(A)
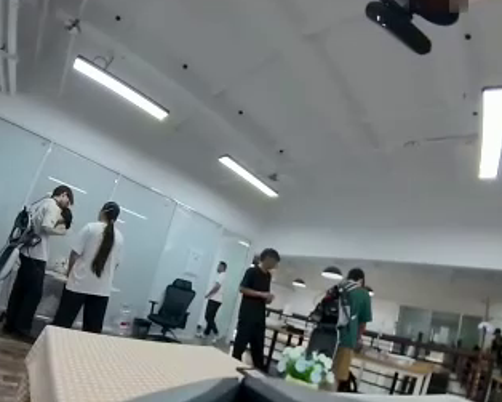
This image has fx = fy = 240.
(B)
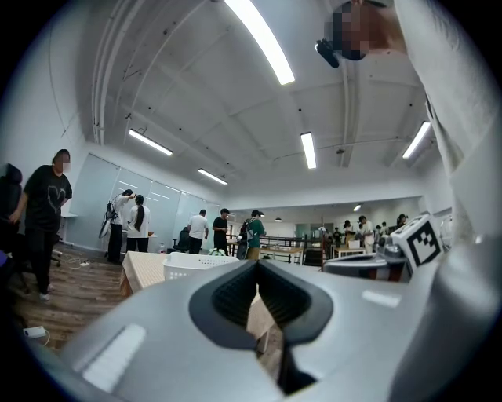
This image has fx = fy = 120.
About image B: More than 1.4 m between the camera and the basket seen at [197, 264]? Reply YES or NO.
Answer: NO
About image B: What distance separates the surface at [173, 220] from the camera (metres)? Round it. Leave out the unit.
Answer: 3.5
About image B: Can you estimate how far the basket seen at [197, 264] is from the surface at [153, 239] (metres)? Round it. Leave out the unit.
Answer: 3.6
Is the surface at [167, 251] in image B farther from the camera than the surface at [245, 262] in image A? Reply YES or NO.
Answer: NO
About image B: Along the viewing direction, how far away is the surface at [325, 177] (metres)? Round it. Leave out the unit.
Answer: 3.7
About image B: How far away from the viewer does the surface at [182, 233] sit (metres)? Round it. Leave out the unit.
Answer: 3.6
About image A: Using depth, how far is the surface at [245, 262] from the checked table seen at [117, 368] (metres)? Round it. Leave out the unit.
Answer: 4.5
